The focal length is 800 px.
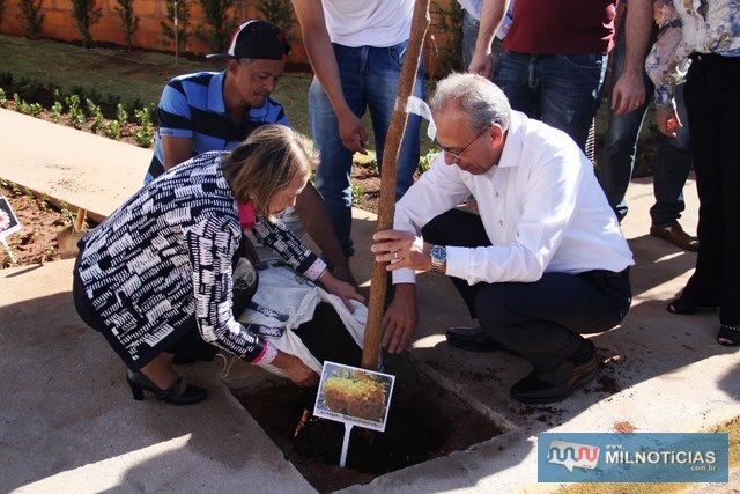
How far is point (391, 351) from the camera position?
3.04m

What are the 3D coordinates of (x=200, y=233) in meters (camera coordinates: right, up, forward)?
(-0.53, 0.04, 2.52)

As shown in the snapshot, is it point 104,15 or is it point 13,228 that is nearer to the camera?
point 13,228

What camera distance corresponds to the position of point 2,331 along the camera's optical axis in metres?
3.28

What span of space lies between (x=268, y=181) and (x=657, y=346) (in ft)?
6.01

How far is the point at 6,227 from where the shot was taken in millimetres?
3918

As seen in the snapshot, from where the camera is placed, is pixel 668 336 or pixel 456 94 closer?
pixel 456 94

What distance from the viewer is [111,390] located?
9.63 ft

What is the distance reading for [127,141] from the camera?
609cm

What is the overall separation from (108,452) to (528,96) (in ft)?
8.16

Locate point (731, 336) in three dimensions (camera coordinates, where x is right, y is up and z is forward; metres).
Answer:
(1.51, -0.37, 3.34)

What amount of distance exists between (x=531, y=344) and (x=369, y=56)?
1.54 metres

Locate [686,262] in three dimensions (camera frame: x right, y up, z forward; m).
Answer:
(1.69, -0.08, 4.27)

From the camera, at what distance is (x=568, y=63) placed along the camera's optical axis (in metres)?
3.64

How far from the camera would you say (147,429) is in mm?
2717

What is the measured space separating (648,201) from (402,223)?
266 centimetres

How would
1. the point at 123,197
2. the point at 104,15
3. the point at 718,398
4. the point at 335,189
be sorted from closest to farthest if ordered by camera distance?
1. the point at 718,398
2. the point at 335,189
3. the point at 123,197
4. the point at 104,15

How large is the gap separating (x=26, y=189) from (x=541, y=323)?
3430mm

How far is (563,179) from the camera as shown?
2.75m

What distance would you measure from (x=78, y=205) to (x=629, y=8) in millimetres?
3124

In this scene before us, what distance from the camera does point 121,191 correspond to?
15.9ft

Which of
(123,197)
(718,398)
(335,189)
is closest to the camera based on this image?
(718,398)

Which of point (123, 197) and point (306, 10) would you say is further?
point (123, 197)
